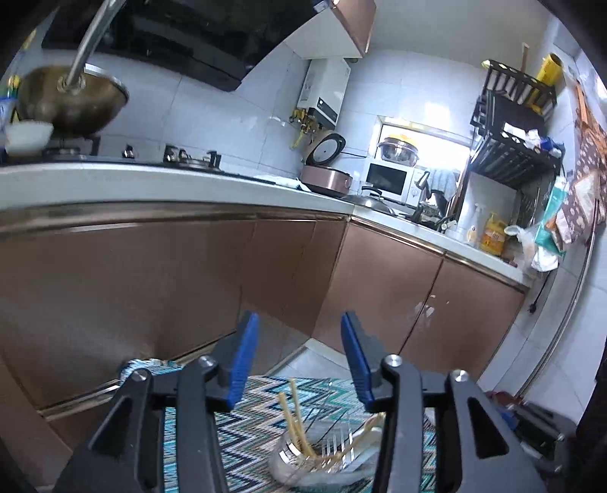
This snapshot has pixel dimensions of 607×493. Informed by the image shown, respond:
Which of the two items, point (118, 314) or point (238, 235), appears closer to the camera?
point (118, 314)

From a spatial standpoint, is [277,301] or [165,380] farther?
[277,301]

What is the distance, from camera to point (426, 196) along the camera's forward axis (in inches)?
43.95

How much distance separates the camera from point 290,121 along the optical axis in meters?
1.251

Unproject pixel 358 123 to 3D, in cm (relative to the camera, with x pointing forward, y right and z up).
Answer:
(144.6, 41.7, 94.9)

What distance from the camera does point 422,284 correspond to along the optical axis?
0.876 m

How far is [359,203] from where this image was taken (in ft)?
3.388

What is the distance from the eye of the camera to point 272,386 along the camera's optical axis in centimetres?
38.3

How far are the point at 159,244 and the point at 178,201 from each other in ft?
0.243

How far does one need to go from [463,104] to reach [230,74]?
4.857 ft

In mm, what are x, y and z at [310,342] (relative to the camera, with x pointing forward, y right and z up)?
(1200, 53, -472)

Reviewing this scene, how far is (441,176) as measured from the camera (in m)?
1.042

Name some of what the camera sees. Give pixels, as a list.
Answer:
- wire rack (334, 450)

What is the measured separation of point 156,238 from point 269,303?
439 mm

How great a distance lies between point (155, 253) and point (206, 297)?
0.170 m

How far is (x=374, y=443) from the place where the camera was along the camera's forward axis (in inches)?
7.96

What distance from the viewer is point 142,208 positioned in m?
0.273

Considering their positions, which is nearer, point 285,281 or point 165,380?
point 165,380
